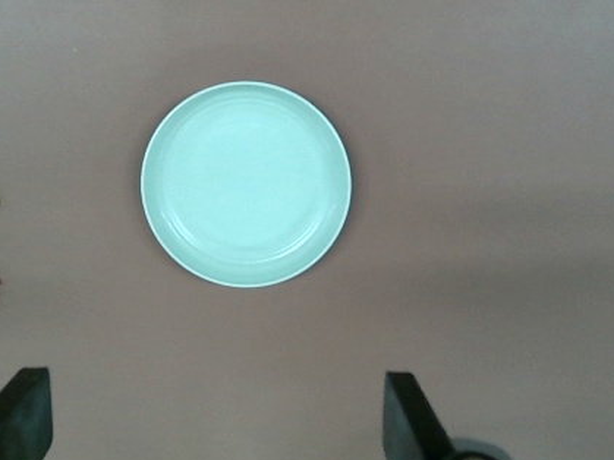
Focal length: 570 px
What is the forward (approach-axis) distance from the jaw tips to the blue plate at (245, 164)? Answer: 39.5 cm
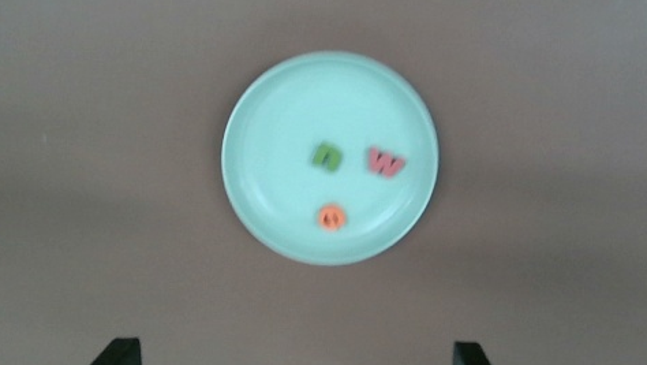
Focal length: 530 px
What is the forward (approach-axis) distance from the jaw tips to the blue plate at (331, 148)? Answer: 34.4 cm
